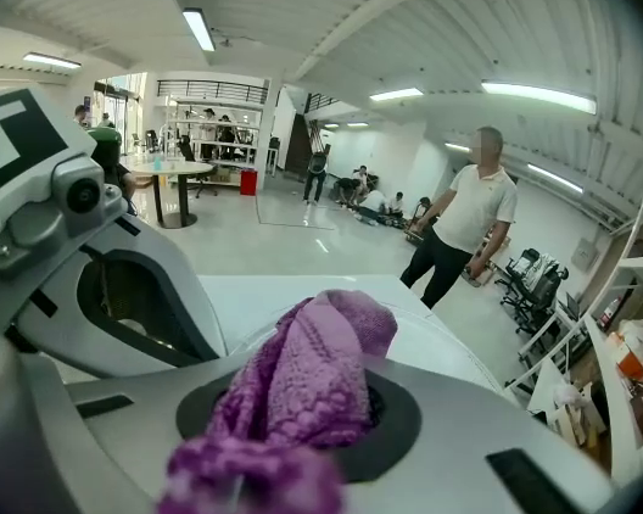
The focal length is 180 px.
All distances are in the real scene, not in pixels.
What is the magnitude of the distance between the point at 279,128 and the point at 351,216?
156.57 inches

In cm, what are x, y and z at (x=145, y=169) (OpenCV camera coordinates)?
(-198.7, -101.5, 142.7)

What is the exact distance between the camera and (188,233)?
1969 mm

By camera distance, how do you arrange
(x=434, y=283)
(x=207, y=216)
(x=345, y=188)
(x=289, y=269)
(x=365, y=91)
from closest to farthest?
(x=434, y=283)
(x=289, y=269)
(x=207, y=216)
(x=365, y=91)
(x=345, y=188)

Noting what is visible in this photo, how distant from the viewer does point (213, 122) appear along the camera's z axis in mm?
3069

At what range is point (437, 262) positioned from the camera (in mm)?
1140

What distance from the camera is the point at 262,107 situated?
3.321 metres

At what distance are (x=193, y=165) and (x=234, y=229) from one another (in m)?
1.062

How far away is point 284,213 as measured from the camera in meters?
3.286

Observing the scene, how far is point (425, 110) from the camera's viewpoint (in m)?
3.323

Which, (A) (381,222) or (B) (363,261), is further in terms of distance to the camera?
(A) (381,222)

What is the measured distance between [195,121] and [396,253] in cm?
489.3

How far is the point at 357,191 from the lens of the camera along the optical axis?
194.74 inches

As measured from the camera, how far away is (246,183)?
3.507 m

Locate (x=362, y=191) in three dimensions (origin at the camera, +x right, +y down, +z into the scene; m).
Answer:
(1.179, -1.847, 5.035)

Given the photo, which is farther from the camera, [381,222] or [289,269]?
[381,222]

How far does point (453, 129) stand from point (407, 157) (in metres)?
1.488

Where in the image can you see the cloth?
(311,375)
